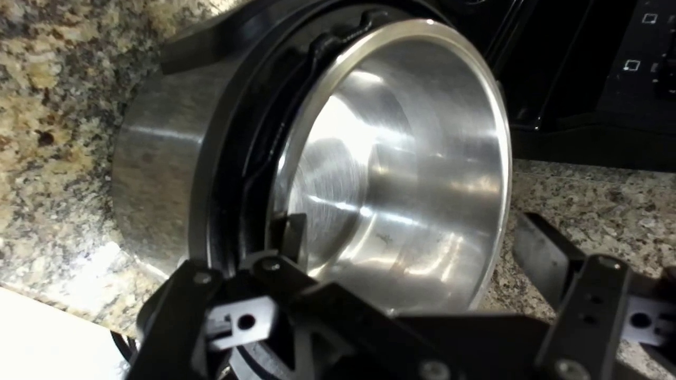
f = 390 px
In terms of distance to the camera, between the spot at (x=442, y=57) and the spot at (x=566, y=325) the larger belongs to the spot at (x=442, y=57).
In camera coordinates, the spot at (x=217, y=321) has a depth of 10.6cm.
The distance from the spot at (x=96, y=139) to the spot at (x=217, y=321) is 23.9cm.
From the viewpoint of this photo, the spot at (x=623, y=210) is 43.2cm away.
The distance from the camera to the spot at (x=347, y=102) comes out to 30.7cm.
